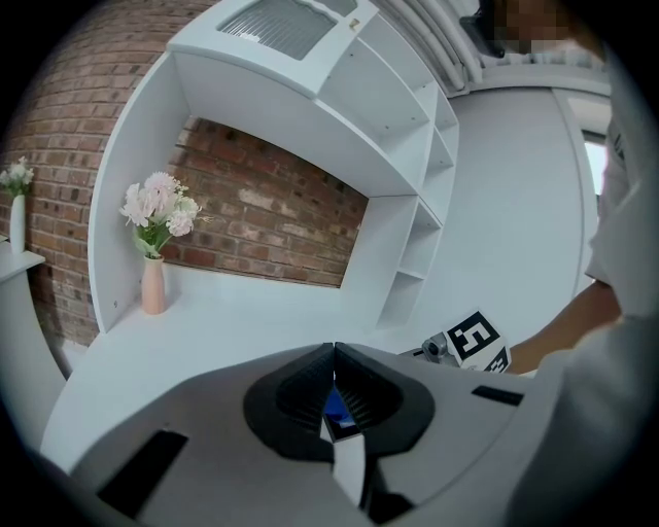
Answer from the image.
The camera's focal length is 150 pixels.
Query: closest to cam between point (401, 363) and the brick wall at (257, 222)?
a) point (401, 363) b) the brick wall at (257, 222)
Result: a
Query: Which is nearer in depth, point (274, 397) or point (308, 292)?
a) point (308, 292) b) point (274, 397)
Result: b
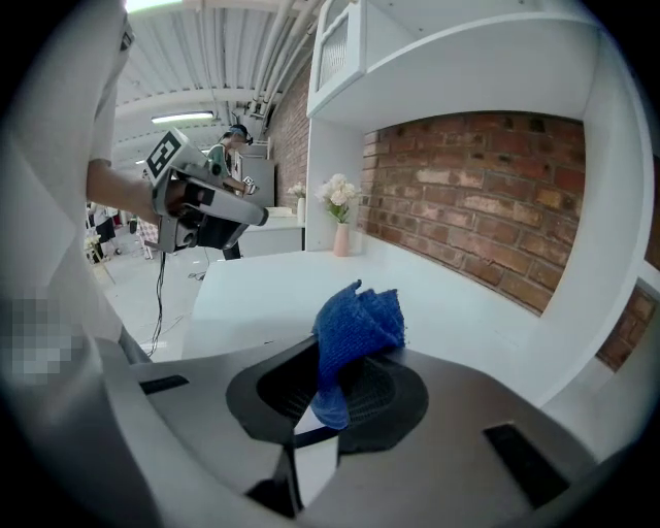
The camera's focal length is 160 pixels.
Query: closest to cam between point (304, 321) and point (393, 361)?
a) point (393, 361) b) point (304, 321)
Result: a
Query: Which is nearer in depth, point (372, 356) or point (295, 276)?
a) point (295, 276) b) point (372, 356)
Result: b
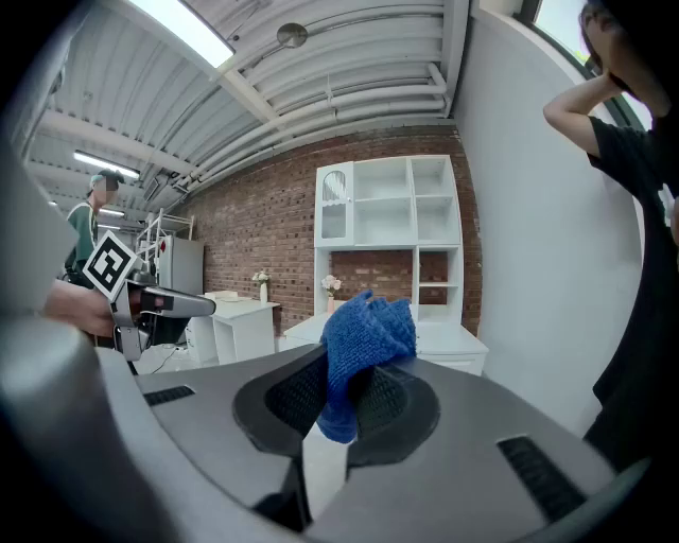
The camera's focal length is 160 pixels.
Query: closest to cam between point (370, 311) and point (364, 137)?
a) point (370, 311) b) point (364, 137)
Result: a
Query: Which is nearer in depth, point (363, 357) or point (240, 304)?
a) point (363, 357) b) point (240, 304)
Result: a
